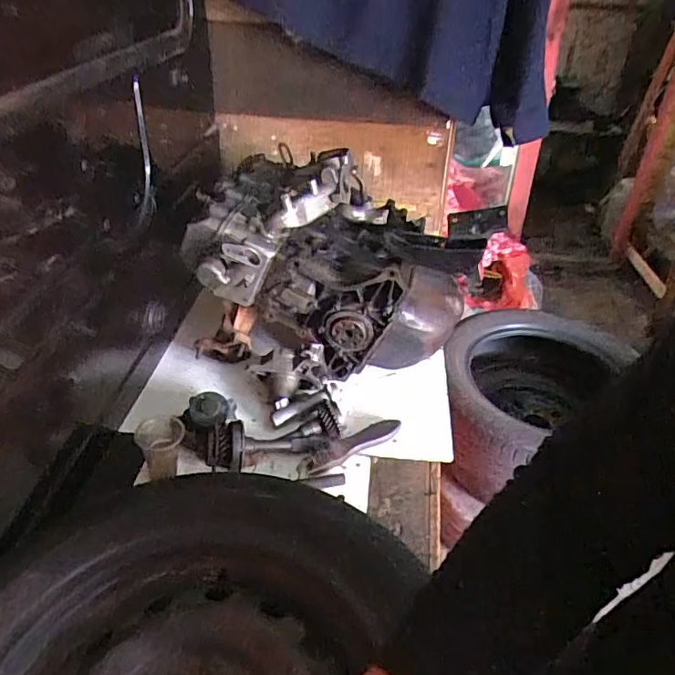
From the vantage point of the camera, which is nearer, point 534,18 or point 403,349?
point 403,349

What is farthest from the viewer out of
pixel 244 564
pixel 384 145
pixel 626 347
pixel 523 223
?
pixel 523 223

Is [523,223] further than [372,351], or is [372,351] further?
[523,223]

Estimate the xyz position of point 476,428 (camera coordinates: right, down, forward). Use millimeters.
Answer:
(304, 199, 1196)

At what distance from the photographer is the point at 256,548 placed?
0.597m

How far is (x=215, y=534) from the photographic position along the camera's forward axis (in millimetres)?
601

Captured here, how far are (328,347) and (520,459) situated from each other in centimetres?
51.8

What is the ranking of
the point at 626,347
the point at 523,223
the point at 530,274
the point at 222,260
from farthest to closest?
the point at 523,223 > the point at 530,274 > the point at 626,347 > the point at 222,260

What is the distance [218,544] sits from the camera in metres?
0.597

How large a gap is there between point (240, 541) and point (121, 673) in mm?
158

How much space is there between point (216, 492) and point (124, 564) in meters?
0.117

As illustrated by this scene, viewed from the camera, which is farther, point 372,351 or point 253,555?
point 372,351

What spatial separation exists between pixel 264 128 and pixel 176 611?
0.953 metres

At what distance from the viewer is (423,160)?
1.191m

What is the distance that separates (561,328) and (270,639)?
1.218 meters

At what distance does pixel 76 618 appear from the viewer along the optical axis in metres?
0.535

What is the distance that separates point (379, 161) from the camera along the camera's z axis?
1216mm

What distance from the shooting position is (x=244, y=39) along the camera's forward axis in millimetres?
1133

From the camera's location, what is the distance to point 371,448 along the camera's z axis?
0.904 meters

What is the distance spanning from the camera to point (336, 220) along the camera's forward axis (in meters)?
0.990

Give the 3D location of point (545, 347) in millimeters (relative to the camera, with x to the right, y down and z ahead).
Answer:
(575, 26, 1508)

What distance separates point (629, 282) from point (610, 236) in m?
0.212

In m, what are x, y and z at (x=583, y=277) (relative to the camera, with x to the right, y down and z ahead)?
(1.053, -0.256, 2.341)
